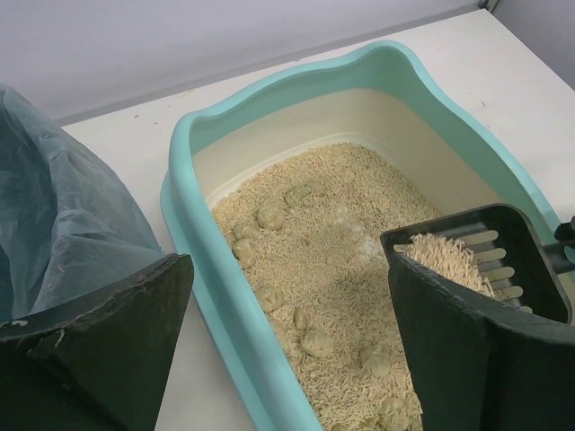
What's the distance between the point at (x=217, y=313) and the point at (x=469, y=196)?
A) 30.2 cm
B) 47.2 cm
A
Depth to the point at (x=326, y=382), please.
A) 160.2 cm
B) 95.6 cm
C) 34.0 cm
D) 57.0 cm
C
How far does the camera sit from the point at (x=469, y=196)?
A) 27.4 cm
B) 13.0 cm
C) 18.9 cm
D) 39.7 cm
D
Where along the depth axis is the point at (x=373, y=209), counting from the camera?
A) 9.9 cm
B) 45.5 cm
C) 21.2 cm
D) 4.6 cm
B
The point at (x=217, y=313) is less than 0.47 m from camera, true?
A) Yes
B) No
A
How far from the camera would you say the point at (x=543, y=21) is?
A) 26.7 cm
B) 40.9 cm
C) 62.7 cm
C
